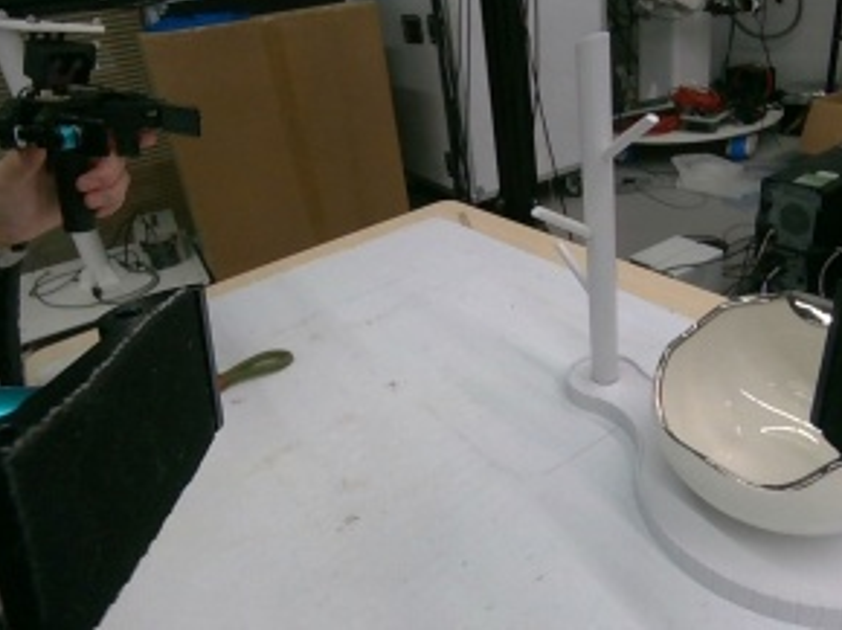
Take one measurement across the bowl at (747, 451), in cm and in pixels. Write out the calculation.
Real span ≈ 13.0 cm
Opposite edges: (723, 306), (789, 531)
Span in the image = sqrt((789 - 723)^2 + (531 - 306)^2) = 234 px
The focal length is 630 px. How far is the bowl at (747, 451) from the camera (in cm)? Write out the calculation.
Depth = focal length * real span / span in the image = 630 * 13.0 / 234 = 35.0 cm
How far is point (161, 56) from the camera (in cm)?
181.7
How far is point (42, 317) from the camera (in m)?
2.16
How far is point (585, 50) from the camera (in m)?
0.38
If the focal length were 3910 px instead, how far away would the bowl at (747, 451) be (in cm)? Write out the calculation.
Depth = focal length * real span / span in the image = 3910 * 13.0 / 234 = 217.2 cm
